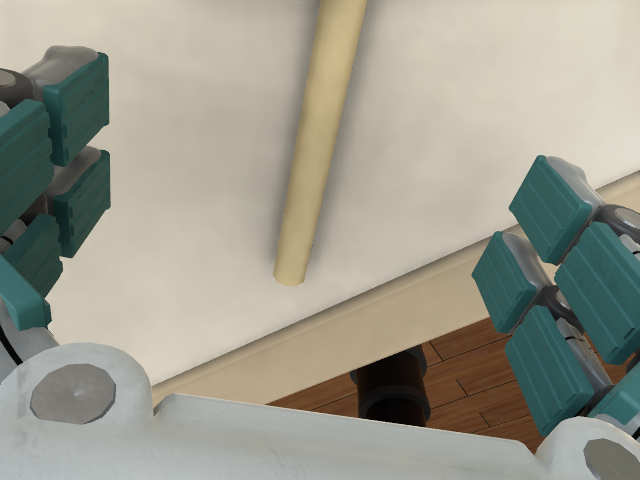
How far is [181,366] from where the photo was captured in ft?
0.954

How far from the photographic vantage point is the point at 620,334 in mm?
102

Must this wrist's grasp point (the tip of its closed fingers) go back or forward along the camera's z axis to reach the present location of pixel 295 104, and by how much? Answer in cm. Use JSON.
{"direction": "forward", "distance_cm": 4.8}

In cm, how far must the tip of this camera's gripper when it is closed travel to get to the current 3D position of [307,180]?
5.0

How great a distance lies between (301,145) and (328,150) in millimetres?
11

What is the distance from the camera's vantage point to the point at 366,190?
219 millimetres

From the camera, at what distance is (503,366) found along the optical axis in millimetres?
1748

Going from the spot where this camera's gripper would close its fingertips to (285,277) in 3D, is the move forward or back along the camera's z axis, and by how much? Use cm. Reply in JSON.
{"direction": "forward", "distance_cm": 8.1}

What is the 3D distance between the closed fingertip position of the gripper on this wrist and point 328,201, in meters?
0.075

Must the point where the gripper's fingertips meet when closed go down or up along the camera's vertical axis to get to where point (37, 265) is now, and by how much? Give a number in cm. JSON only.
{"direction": "down", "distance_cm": 2.4}

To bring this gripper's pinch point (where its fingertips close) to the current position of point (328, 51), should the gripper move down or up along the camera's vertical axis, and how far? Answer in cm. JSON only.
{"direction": "up", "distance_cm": 4.7}

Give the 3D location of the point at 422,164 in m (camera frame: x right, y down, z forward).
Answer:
(0.044, -0.033, 0.212)

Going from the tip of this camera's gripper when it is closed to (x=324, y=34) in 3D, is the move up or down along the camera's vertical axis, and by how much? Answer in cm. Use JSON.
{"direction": "up", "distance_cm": 5.1}

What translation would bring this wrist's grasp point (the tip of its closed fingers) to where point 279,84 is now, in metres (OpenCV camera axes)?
(-0.015, -0.042, 0.043)

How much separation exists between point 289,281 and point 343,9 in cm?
12.0

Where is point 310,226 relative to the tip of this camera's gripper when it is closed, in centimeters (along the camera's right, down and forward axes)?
(-0.3, 1.2, 6.5)

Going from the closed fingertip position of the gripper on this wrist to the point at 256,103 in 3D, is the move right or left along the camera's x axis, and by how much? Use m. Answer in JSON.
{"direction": "left", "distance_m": 0.024}

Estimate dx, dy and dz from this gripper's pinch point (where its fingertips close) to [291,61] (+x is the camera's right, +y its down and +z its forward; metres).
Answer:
(-0.010, -0.049, 0.037)

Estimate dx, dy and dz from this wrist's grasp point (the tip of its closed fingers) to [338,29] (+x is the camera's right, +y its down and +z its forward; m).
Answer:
(0.007, -0.052, 0.016)
